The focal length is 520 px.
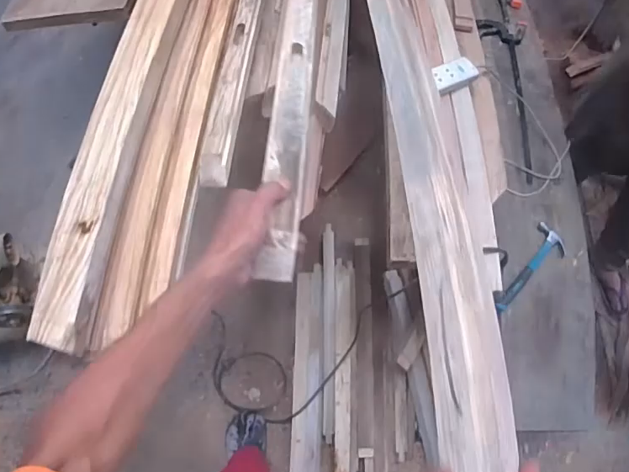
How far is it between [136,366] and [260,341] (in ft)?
3.936

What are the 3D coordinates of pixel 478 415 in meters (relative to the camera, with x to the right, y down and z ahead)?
(0.105, 0.111, 0.300)

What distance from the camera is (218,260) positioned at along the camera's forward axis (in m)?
0.470

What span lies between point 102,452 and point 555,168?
1364mm

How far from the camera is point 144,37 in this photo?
753 mm

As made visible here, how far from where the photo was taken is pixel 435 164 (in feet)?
1.405

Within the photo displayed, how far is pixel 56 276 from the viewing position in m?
0.622

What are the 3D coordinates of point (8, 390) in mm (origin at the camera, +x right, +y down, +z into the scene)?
(-1050, 541, 1505)

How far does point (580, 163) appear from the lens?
1.465 meters

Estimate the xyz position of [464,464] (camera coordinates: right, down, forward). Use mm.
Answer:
(94, 137, 284)

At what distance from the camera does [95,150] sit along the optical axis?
683mm

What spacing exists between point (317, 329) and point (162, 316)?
3.771ft

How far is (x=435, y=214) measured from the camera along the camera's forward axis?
398 mm

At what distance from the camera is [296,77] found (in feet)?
2.165

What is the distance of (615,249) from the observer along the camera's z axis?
1537mm
